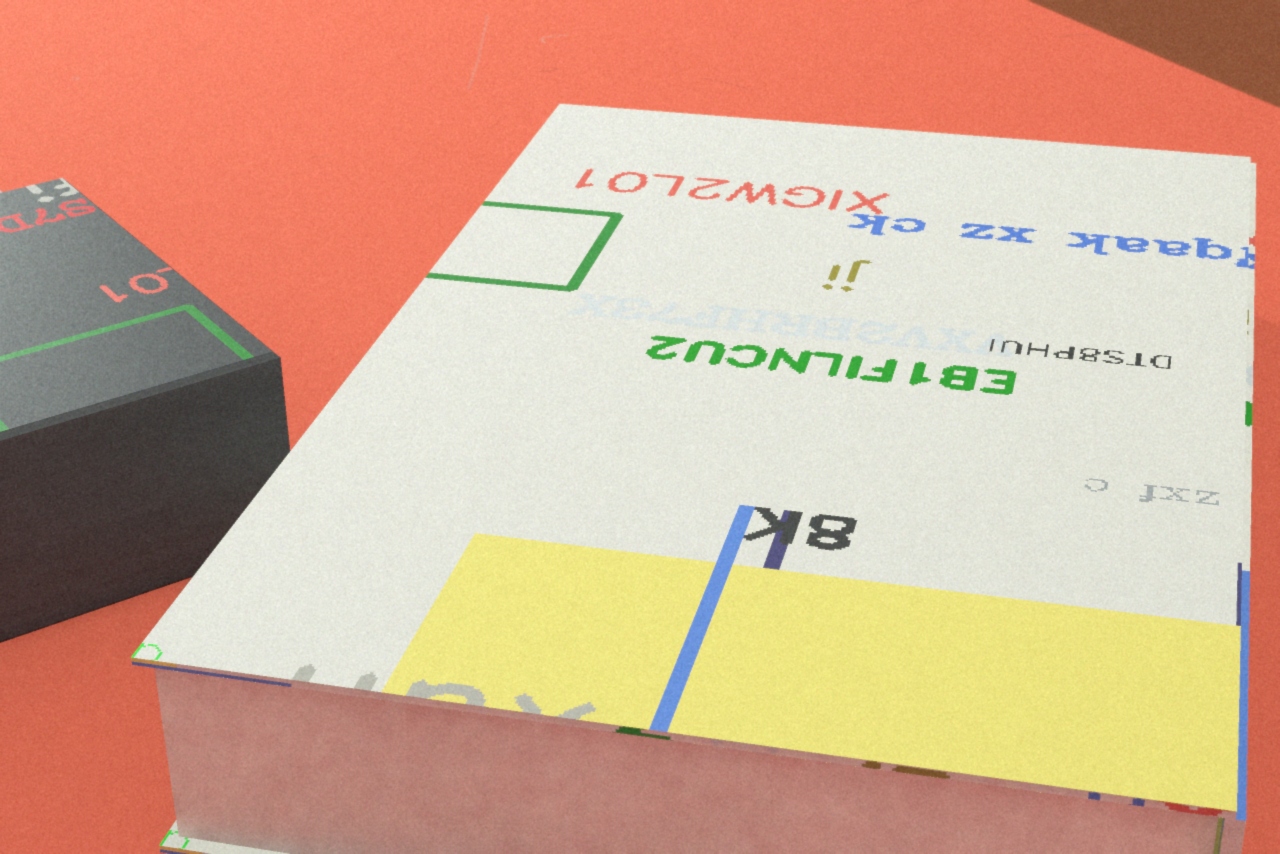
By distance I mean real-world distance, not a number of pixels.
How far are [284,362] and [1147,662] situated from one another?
6.69 inches

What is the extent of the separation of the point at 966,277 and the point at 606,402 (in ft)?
0.21

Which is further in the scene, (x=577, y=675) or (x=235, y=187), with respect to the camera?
(x=235, y=187)

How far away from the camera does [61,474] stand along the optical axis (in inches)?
11.19

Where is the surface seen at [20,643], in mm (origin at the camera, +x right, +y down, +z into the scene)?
(-81, 28, 291)

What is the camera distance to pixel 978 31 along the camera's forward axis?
1.633ft

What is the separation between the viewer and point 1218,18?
2672 mm

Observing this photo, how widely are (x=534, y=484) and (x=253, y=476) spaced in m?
0.05

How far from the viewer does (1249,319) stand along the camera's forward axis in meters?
0.31

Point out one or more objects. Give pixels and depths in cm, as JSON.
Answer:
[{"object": "book", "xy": [758, 517], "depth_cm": 26.4}]

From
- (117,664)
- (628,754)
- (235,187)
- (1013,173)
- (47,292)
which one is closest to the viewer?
(628,754)

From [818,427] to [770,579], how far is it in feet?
0.12

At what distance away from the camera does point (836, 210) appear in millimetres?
344

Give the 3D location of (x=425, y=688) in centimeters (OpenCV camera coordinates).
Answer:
(-2.3, 2.8, 23.5)

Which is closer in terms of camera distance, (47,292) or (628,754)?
(628,754)

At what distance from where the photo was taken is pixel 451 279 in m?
0.32

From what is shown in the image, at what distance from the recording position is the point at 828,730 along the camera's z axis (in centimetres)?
22.8

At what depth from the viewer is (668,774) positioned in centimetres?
23.3
